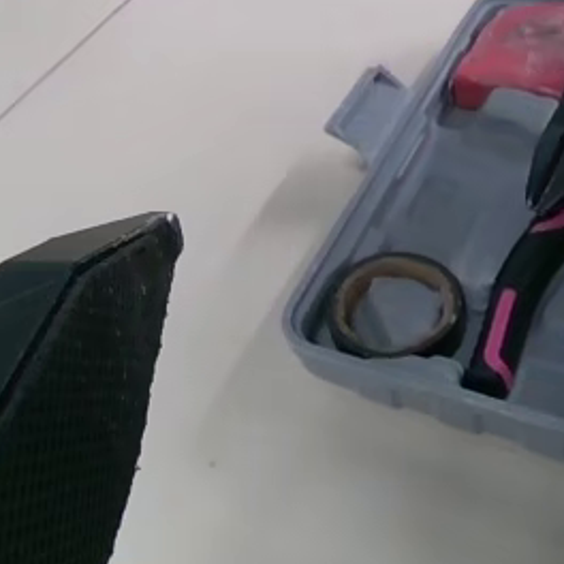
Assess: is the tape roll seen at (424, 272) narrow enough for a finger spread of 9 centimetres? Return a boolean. True
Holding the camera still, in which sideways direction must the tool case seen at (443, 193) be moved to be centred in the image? Left
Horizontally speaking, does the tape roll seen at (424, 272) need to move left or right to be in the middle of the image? Left
